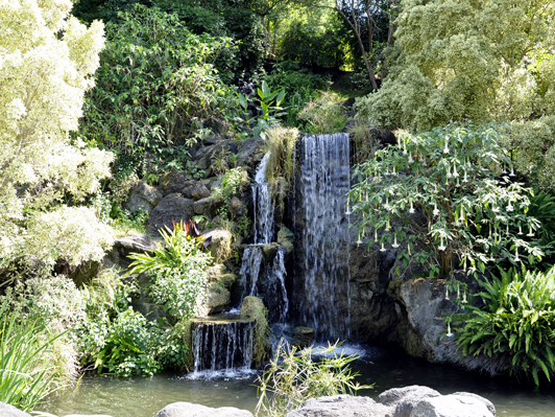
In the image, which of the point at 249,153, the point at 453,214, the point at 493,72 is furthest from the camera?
the point at 249,153

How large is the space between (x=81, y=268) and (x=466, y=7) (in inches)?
379

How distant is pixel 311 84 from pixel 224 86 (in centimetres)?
446

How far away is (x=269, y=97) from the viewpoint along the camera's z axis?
42.4 ft

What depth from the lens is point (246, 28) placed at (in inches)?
649

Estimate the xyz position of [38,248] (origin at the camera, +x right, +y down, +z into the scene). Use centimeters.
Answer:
(-334, 55, 642)

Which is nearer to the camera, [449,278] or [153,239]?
[449,278]

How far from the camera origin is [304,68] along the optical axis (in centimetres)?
1843

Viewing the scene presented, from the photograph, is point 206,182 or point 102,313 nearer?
point 102,313

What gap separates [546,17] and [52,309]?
1160cm

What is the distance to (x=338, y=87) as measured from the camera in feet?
60.3

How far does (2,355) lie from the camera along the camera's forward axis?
11.8 feet

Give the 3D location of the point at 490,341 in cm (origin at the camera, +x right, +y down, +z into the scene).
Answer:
(316, 196, 689)

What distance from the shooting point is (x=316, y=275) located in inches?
391

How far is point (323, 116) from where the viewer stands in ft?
42.1

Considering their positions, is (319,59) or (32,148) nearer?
(32,148)

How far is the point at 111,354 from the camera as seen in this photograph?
24.7ft

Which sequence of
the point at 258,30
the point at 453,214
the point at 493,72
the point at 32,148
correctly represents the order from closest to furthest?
the point at 32,148 → the point at 453,214 → the point at 493,72 → the point at 258,30

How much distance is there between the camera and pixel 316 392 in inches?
178

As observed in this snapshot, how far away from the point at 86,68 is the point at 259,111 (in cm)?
725

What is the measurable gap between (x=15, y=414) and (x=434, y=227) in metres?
5.86

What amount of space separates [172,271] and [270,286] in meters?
2.06

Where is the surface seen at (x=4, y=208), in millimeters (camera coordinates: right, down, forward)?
(-3664, 0, 6170)
